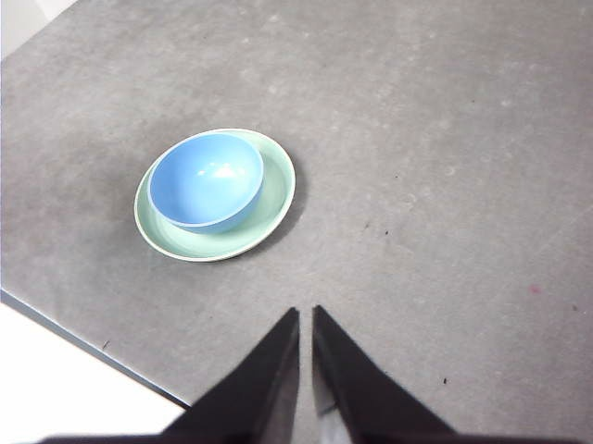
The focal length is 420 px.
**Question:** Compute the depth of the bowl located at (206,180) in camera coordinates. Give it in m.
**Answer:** Maybe 0.529 m.

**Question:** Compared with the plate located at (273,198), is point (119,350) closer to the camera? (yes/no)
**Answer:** Yes

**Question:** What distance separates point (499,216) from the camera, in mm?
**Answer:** Close to 472 mm.

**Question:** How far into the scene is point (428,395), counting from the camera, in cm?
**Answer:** Maybe 38.5 cm.

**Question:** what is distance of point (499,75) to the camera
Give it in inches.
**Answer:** About 23.1 in from the camera.

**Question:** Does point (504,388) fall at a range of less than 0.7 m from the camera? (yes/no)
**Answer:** Yes

